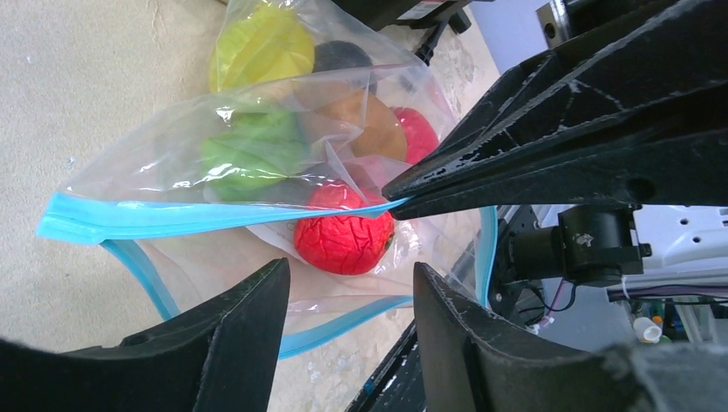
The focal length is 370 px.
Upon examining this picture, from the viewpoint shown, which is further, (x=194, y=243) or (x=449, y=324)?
(x=194, y=243)

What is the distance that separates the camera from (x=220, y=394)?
0.078m

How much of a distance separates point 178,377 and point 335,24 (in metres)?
0.275

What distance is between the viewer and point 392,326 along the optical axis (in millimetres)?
333

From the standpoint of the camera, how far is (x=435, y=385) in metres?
0.099

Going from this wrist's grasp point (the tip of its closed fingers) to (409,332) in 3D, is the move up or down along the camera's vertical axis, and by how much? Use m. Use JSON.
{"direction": "down", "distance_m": 0.092}

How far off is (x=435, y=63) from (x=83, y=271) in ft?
1.417

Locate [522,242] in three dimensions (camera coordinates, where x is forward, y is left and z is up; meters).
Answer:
(0.453, -0.188, -0.043)

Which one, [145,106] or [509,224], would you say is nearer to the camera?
[145,106]

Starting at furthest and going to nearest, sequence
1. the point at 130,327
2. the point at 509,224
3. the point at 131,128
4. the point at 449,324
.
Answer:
the point at 509,224, the point at 131,128, the point at 130,327, the point at 449,324

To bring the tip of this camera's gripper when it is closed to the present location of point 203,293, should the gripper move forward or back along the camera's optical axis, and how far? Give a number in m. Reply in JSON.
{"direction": "forward", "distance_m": 0.083}

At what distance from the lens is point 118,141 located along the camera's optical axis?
217 millimetres

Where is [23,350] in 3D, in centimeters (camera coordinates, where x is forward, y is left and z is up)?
(3.8, 3.6, -1.5)

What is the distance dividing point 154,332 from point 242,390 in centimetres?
2.8

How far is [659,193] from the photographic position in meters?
0.096

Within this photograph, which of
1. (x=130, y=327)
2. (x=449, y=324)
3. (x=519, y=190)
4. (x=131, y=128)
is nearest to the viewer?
(x=449, y=324)

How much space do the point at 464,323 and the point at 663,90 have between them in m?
0.072

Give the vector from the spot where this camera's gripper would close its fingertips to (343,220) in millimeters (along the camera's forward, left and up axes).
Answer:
(92, 9, 16)

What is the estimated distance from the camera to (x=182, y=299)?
22.2 cm

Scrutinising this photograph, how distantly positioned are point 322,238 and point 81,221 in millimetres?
150

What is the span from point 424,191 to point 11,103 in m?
0.217

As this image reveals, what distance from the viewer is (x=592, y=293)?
0.659 metres

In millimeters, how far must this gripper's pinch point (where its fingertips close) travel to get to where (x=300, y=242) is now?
113

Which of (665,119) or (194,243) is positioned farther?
(194,243)

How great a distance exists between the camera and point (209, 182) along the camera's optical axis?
23.6 centimetres

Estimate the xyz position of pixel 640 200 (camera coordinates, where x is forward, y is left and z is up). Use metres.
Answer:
(0.099, -0.074, 0.002)

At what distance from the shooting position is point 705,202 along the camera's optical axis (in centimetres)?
9.1
